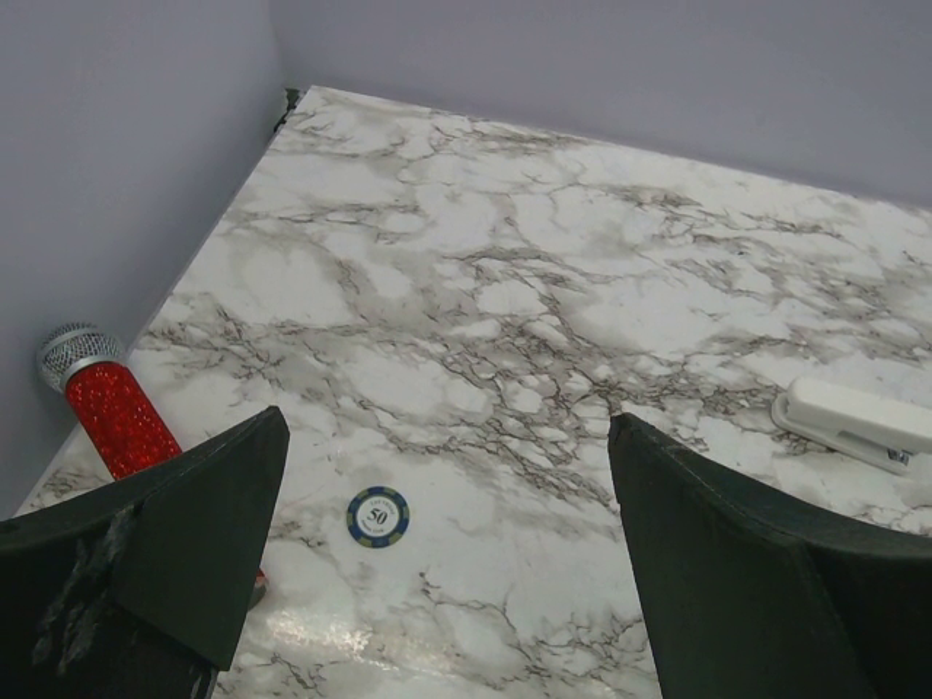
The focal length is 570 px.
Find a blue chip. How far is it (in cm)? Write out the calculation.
Position in the image: (376, 516)
Endpoints: (347, 517), (409, 517)
Size in pixels = 409 − 347 = 62 px
Actual size ≈ 4.0 cm
Depth = focal length × actual size ÷ size in pixels = 570 × 4.0 ÷ 62 = 36.8 cm
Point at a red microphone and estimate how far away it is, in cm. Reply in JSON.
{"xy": [115, 415], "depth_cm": 34.9}
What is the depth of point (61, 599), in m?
0.068
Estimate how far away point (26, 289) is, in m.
0.357
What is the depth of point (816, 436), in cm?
41.9
